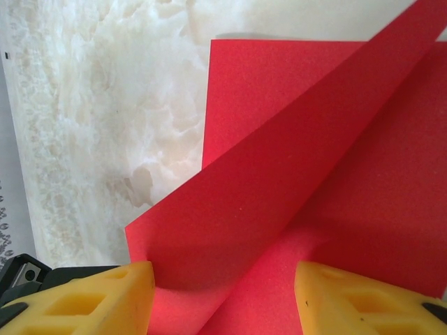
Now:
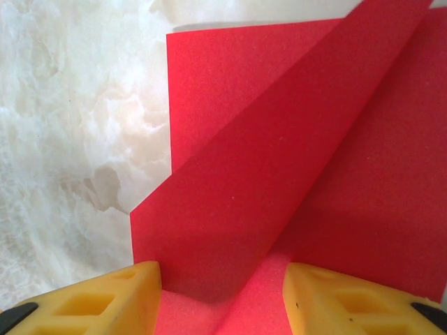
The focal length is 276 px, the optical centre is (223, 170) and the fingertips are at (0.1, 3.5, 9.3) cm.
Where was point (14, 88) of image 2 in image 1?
[76, 102]
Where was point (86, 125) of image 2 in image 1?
[129, 131]
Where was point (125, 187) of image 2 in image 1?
[156, 185]
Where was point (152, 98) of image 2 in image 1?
[180, 107]
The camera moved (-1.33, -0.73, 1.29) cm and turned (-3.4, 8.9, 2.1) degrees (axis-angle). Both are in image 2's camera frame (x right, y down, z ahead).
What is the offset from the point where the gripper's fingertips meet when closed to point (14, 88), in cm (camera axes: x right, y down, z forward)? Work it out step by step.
In image 1: (76, 102)
Lens distortion: small
With the camera's turn undone = (76, 102) rotated by (3.4, -8.9, -2.1) degrees = (9, 83)
Shift in x = 9 - 14 = -5 px, too small to triangulate
Depth ~ 20.1 cm
Right of the camera ~ -15.5 cm
Down from the camera ~ -6.0 cm
Offset = (right, down, depth) - fingertips = (-15.5, -6.0, 20.1) - (0.1, 3.5, 9.3) = (-15.6, -9.5, 10.8) cm
Is that point where the fingertips would close? no
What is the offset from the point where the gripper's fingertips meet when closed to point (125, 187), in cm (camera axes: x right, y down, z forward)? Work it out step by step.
In image 1: (156, 185)
Lens distortion: small
With the camera's turn undone = (156, 185) rotated by (3.4, -8.9, -2.1) degrees = (109, 172)
Shift in x = 109 - 125 = -16 px
Pixels from centre = 109 - 223 = -114 px
Depth = (focal length * move right - pixels from centre * move ahead) / shift = (276 * (-1.33) - (-114) * 1.29) / (-16) = (-367.08 - (-147.06)) / (-16) = -220.02 / (-16) = 13.8 cm
Right of the camera = (x - centre x) * depth / focal length = (125 - 223) * 13.8 / 276 = -4.9 cm
Down from the camera = (y - centre y) * depth / focal length = (187 - 170) * 13.8 / 276 = 0.9 cm
Offset = (right, down, depth) - fingertips = (-4.9, 0.9, 13.8) - (0.1, 3.5, 9.3) = (-5.0, -2.6, 4.5) cm
Is that point where the fingertips would close? no
